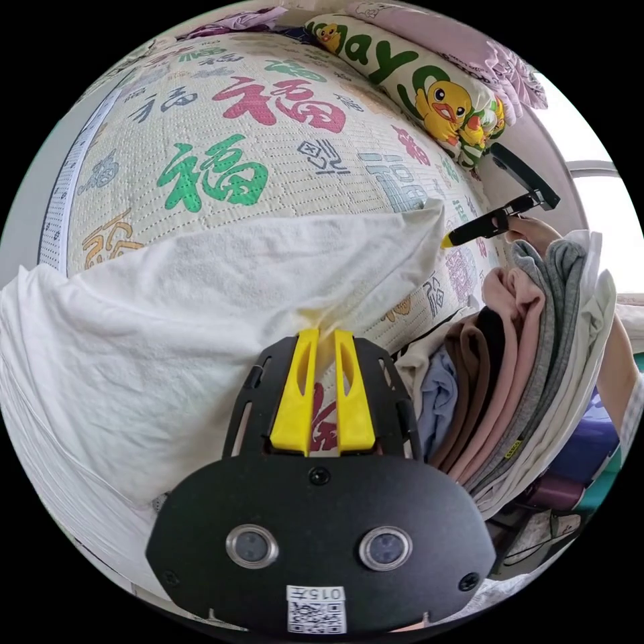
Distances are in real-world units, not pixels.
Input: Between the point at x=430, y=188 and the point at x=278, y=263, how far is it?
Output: Estimated: 11.0 inches.
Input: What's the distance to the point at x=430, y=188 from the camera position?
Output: The point at x=430, y=188 sits about 8.4 inches away.
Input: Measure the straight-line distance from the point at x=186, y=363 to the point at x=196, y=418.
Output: 1.3 inches
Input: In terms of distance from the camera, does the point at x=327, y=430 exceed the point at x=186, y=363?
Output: Yep
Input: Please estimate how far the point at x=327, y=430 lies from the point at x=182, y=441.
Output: About 4.0 inches apart.
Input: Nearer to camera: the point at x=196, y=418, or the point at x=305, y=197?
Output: The point at x=196, y=418 is the nearer one.
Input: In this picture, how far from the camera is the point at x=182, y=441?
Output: Looks like 3.3 inches.
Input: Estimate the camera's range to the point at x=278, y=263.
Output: Looks like 4.5 inches.
